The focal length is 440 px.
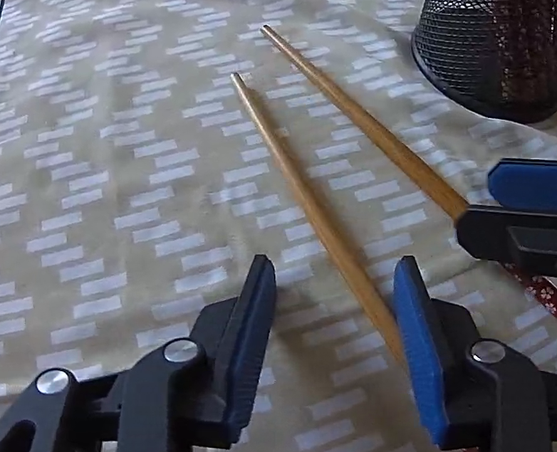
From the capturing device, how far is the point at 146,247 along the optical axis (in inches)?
5.42

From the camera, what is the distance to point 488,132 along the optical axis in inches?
6.28

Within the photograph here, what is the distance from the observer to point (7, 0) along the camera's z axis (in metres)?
0.209

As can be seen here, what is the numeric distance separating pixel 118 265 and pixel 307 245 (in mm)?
61

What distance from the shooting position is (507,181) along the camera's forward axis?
5.23 inches

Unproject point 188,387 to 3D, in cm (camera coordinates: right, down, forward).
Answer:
(-1.7, 3.1, 7.8)

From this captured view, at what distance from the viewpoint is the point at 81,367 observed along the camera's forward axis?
117mm

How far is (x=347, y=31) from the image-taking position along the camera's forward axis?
19.1 cm

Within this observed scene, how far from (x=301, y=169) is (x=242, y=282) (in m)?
0.046

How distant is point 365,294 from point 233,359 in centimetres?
5.7

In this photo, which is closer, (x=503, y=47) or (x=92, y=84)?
(x=503, y=47)

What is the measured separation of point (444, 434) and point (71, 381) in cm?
6.7

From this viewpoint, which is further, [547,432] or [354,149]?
[354,149]

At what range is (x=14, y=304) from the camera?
0.125m

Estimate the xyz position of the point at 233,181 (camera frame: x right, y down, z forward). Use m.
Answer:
(-0.015, -0.015, 0.151)

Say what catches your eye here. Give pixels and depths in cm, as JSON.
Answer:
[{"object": "cloth-covered table", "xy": [101, 98], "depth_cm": 16.9}]

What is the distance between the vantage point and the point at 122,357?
11.9cm
